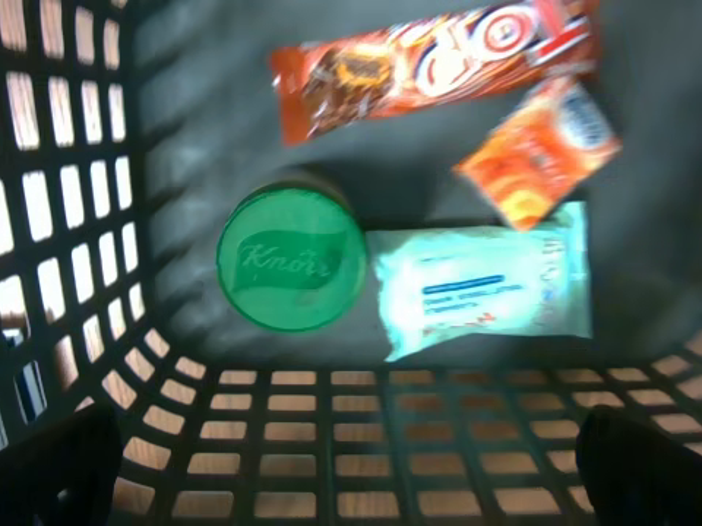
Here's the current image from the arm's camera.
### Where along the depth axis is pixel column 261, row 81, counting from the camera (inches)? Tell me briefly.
Pixel column 261, row 81 lies at roughly 10.2 in from the camera.

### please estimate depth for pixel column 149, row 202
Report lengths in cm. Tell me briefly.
Relative to the camera, pixel column 149, row 202 sits at a depth of 27.0 cm.

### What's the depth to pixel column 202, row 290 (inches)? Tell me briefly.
Pixel column 202, row 290 lies at roughly 11.5 in from the camera.

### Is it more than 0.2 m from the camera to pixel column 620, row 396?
yes

